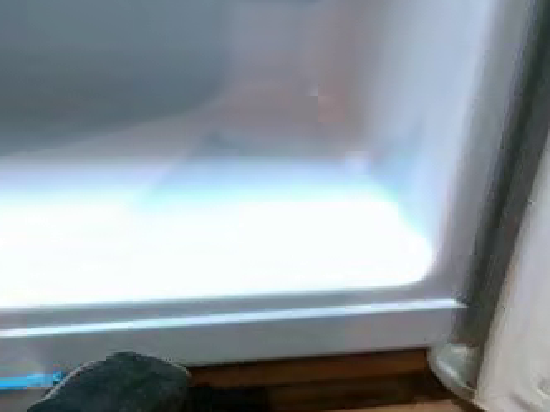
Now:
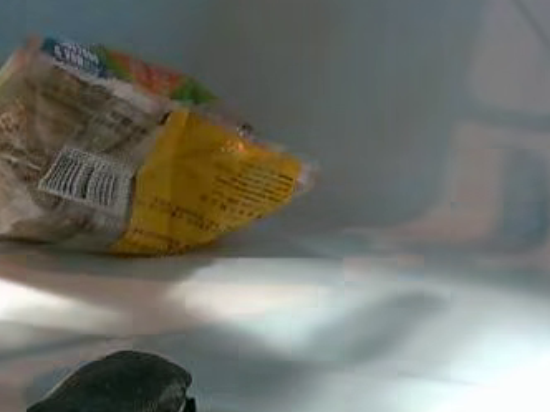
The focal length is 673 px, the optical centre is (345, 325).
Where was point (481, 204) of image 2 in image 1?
[269, 70]
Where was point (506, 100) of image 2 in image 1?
out of view
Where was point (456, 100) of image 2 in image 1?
out of view
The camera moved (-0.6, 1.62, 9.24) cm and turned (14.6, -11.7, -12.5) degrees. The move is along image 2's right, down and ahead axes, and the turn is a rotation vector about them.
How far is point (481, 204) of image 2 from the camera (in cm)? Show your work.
Match in image 1: (269, 70)
Lens distortion: small
Without the rotation = (269, 70) rotated by (-14.6, 11.7, 12.5) degrees = (443, 256)
Shift in y = 256 - 204 = 52 px
Pixels from centre = 256 - 325 = -69 px
Depth = (focal length · move down - pixels from centre · move ahead) / shift = (673 · 1.62 - (-69) · 9.24) / 52 = (1090.26 - (-637.56)) / 52 = 1727.82 / 52 = 33.2 cm
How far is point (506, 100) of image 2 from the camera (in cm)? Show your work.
Match in image 1: out of view, so can't triangulate
Depth by eye ≈ 33.2 cm
